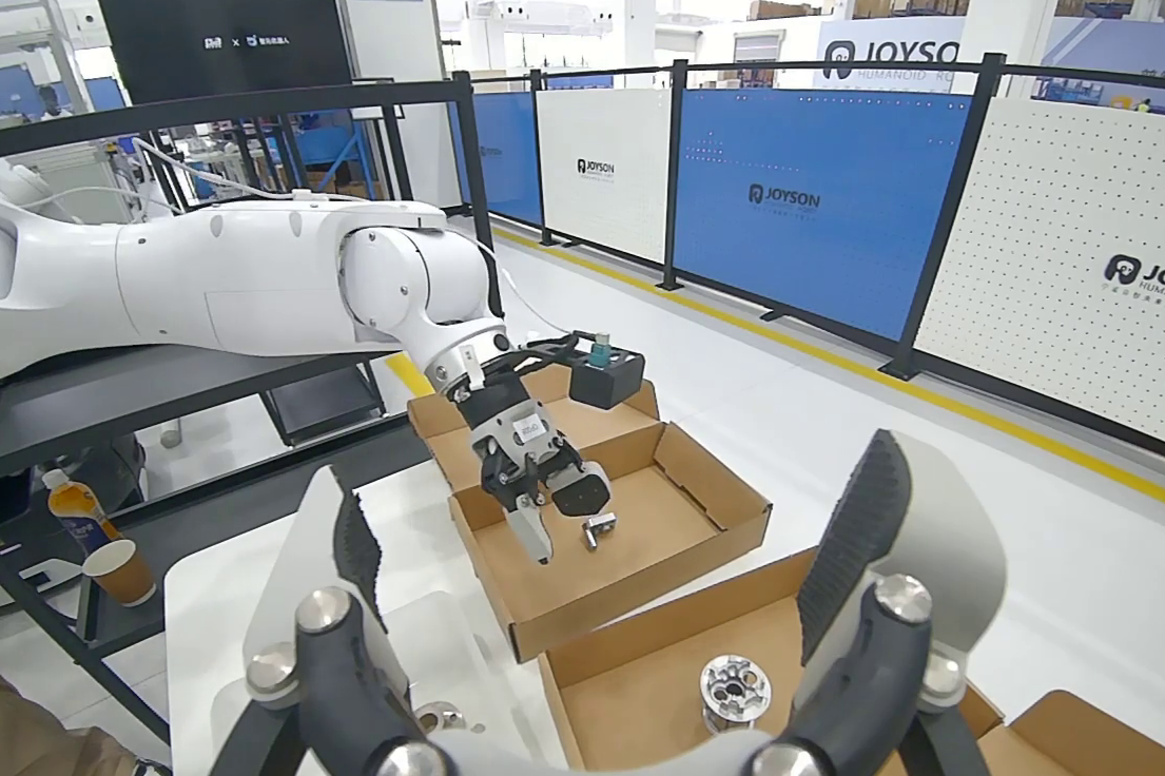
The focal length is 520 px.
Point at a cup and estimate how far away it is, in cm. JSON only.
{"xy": [116, 565], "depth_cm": 59.0}
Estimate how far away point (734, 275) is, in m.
2.229
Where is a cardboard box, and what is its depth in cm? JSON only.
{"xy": [687, 516], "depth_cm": 63.8}
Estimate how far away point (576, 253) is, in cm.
311.4
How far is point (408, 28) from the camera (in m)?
4.068
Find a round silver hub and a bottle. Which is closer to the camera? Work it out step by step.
Round silver hub: pixel (735, 685), depth ≈ 43.4 cm
Bottle: pixel (74, 504), depth ≈ 75.6 cm
Depths: 43.4 < 75.6
Answer: round silver hub
